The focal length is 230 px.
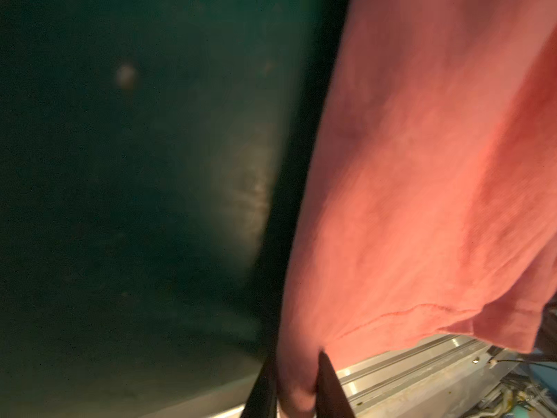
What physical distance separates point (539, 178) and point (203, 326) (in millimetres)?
123

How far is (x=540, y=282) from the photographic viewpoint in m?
0.131

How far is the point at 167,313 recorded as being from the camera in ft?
0.218

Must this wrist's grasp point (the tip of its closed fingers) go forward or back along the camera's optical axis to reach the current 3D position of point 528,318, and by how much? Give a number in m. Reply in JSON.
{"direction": "forward", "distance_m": 0.050}

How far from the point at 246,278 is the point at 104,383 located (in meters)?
0.049

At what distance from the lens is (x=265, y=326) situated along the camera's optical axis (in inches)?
3.34

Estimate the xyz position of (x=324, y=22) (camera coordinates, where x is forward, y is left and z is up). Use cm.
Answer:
(4.6, -0.9, 3.4)

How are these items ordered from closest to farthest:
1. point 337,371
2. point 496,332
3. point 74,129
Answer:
1. point 74,129
2. point 337,371
3. point 496,332

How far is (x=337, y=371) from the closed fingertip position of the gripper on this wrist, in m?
0.043

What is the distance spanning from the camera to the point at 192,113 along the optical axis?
0.045 m

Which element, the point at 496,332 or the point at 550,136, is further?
the point at 496,332

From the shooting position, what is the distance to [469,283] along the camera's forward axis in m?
0.106

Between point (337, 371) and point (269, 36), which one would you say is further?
point (337, 371)

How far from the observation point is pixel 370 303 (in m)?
0.090

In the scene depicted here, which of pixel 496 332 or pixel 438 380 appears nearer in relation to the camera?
pixel 496 332

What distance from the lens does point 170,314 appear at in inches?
2.64

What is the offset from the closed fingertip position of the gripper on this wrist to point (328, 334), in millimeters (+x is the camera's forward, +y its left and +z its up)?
(-7, -12, 10)

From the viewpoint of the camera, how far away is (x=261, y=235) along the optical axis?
0.217 feet

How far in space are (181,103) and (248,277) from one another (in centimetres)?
4.7

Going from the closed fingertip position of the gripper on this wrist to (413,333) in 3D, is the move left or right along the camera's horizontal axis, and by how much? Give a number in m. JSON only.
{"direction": "right", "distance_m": 0.064}

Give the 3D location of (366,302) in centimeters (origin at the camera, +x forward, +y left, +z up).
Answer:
(8.8, -3.5, -3.5)

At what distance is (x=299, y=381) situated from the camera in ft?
0.244

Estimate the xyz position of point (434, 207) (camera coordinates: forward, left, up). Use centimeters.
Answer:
(7.1, -5.0, 0.0)

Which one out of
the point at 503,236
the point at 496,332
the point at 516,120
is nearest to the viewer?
the point at 516,120

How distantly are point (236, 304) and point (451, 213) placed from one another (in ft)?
0.254

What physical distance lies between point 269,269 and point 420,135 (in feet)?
0.178

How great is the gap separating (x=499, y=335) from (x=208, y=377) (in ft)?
0.633
